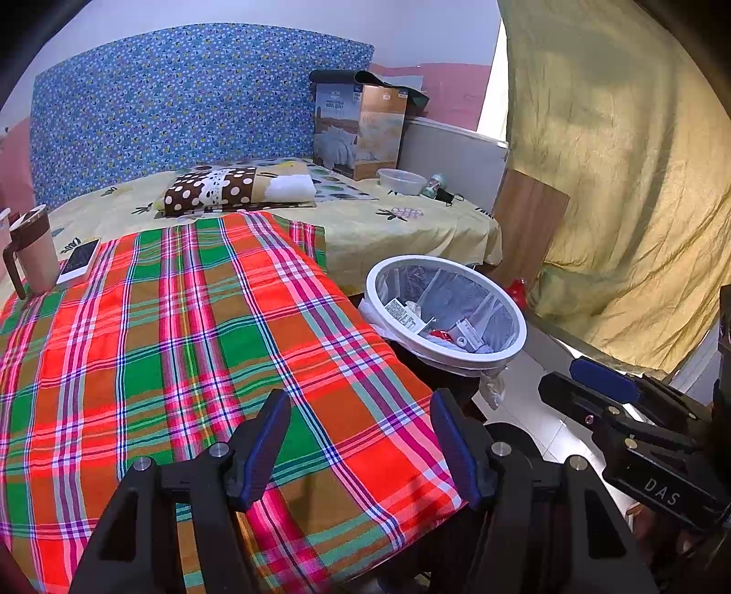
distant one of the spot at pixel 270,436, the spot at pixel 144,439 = spot at pixel 144,439
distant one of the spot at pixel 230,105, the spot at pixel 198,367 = spot at pixel 230,105
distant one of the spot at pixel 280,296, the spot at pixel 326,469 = spot at pixel 280,296
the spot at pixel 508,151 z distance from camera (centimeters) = 89.2
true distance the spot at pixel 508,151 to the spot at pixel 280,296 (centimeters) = 112.6
